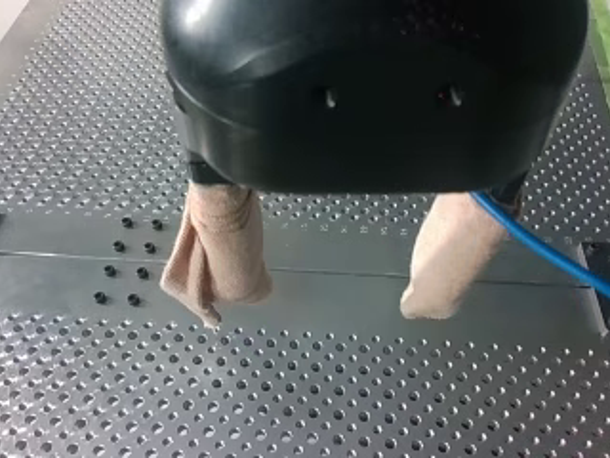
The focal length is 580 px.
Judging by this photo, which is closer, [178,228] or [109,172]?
[178,228]

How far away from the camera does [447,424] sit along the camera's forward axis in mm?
449

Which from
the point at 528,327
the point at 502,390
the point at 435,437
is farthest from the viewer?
the point at 528,327

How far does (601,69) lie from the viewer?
75.8 cm

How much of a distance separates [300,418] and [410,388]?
0.308 feet

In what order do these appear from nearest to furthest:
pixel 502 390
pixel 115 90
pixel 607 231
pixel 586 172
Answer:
1. pixel 502 390
2. pixel 607 231
3. pixel 586 172
4. pixel 115 90

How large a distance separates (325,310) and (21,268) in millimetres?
290

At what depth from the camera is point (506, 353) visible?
49.2cm

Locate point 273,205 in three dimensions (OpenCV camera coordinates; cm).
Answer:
(-3.3, -2.5, 60.6)

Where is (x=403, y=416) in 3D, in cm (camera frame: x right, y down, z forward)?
(7.8, 14.8, 45.3)

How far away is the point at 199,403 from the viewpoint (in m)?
0.461

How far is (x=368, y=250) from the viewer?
566 millimetres

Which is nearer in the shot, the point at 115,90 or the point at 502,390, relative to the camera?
the point at 502,390

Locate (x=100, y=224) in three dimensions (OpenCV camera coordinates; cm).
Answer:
(-20.7, -0.5, 58.8)

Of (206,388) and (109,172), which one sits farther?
(109,172)

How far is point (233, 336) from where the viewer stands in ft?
1.648

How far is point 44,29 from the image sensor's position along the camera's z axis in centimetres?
82.3

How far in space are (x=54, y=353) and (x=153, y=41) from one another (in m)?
0.475

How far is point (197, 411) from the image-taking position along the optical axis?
1.496ft

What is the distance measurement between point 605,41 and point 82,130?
0.696 meters

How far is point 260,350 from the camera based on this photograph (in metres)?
0.495

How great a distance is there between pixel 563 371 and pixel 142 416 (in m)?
0.347

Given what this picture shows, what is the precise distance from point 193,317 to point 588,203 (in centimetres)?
41.9
